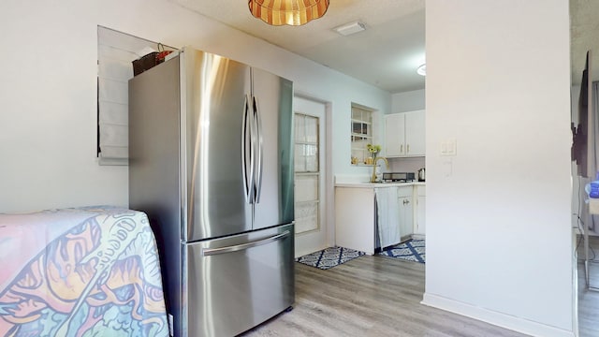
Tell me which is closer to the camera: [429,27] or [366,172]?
[429,27]

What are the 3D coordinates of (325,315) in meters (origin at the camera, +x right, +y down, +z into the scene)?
(0.19, 1.07, 2.32)

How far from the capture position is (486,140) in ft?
7.32

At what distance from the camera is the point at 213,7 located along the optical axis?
2.64 metres

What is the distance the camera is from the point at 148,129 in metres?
2.05

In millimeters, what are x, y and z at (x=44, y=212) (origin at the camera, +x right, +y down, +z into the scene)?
(-1353, 236, 1682)

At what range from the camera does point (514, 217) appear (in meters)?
2.11

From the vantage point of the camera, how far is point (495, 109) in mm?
2193

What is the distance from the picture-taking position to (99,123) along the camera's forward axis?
7.09 feet

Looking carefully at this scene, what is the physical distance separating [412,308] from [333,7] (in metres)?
2.49

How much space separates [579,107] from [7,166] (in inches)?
164

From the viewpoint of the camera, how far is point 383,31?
3.12m

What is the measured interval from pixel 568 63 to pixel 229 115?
210cm

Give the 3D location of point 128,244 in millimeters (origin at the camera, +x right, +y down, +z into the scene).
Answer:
(-911, 407, 1691)

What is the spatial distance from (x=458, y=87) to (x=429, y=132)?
0.38 meters

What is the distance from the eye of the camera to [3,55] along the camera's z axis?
71.6 inches

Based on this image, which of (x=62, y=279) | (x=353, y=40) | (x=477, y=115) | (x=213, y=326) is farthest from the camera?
(x=353, y=40)

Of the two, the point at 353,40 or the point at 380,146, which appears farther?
the point at 380,146

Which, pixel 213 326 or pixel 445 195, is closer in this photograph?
pixel 213 326

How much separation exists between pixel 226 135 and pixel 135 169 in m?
0.75

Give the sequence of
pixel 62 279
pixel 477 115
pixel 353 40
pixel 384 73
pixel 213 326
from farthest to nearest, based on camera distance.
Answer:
pixel 384 73 → pixel 353 40 → pixel 477 115 → pixel 213 326 → pixel 62 279

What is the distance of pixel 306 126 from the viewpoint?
407 centimetres

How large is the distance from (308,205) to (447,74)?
91.3 inches
